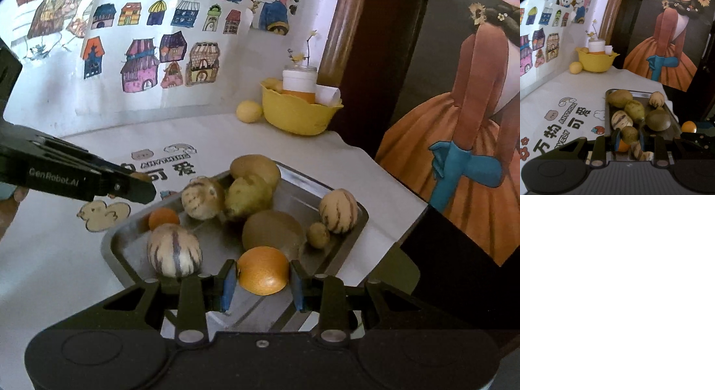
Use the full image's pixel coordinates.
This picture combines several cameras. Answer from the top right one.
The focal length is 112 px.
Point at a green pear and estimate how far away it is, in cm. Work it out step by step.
Location: (634, 111)
Edge pixels: (628, 101), (644, 121)
Size in pixels = sqrt((644 - 628)**2 + (121 - 101)**2) = 26 px
Actual size ~ 6.5 cm
Distance = focal length * actual size / size in pixels = 112 * 6.5 / 26 = 28.0 cm
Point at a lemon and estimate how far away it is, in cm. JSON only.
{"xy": [575, 68], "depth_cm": 43.0}
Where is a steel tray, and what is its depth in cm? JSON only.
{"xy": [608, 114], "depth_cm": 27.5}
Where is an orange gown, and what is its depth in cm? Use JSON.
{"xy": [670, 74], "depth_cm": 86.1}
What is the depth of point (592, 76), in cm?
47.2
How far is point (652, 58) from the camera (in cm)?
80.3
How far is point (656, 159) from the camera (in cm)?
6.5
